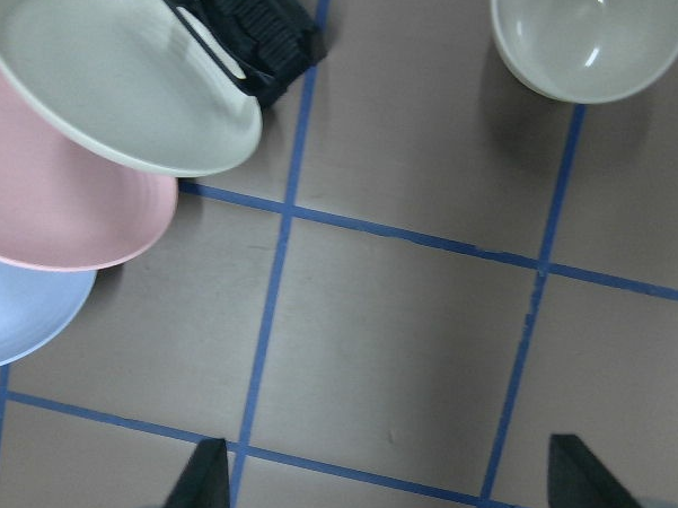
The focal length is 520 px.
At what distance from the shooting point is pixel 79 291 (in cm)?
44.8

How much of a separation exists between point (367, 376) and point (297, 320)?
0.086 meters

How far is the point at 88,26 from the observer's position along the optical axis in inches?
15.43

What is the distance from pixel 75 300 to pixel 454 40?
0.398 m

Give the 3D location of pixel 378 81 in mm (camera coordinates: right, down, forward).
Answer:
(35, -153, 468)

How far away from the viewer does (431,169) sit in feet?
1.560

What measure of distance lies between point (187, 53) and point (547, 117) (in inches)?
12.51

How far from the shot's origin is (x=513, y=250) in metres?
0.481

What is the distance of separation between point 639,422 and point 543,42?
1.196 ft

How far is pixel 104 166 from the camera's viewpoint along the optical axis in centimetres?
44.9

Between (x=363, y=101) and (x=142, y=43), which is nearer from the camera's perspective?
(x=142, y=43)

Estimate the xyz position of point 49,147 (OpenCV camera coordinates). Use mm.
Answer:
(-238, -87, 432)

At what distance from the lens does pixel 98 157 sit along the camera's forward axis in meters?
0.448

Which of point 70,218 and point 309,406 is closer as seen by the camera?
point 70,218

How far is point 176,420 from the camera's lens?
512 millimetres

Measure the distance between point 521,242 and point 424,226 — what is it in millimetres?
90

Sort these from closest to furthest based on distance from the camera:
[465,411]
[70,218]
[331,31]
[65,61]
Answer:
[65,61] < [70,218] < [331,31] < [465,411]

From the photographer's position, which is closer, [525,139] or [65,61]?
[65,61]

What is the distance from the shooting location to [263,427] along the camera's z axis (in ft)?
1.671

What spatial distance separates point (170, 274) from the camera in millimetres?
495

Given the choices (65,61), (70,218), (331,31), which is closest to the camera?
(65,61)

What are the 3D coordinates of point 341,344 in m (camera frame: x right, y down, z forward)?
(0.002, 0.087, 0.497)

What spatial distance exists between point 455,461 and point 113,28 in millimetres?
483
